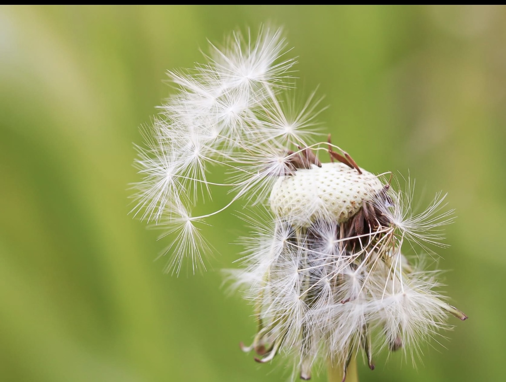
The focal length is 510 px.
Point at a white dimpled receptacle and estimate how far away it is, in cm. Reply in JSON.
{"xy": [323, 193], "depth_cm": 5.3}
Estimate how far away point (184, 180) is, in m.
0.064
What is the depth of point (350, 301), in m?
0.055
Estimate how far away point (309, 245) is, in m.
0.056
